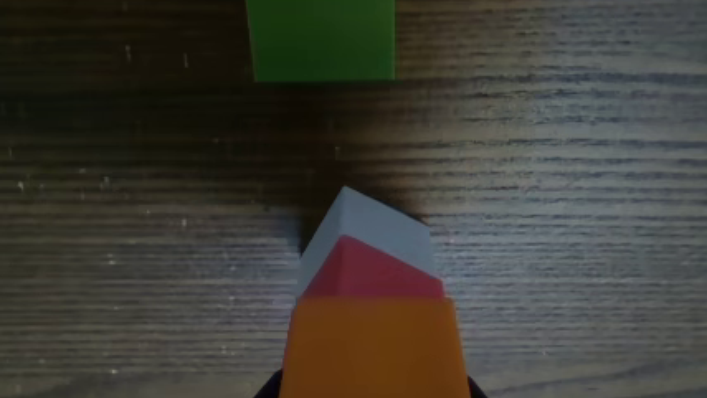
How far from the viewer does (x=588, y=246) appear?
0.479 ft

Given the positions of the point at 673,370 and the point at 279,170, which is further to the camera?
the point at 673,370

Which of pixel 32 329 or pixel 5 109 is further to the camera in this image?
pixel 32 329

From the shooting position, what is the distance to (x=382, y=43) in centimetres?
9.6

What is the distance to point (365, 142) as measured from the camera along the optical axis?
0.438 ft

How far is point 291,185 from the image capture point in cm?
13.9

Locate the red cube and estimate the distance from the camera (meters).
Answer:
(375,276), 0.102 meters

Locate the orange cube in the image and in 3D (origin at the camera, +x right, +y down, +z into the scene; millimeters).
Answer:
(375, 388), at (3, 27, 75)

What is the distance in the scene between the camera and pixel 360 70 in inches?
3.88

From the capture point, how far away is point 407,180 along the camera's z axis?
138mm

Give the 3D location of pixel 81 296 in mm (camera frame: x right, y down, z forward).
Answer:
(-79, 28, 156)

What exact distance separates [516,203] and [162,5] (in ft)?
0.322

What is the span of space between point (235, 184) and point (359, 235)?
0.134ft

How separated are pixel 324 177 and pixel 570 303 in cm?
8.1

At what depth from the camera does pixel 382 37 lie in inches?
3.76

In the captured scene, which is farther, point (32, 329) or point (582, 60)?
point (32, 329)

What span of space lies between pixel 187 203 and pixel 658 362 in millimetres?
150

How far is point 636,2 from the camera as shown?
11.8cm

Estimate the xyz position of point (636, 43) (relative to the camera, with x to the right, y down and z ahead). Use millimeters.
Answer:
(65, -36, 122)
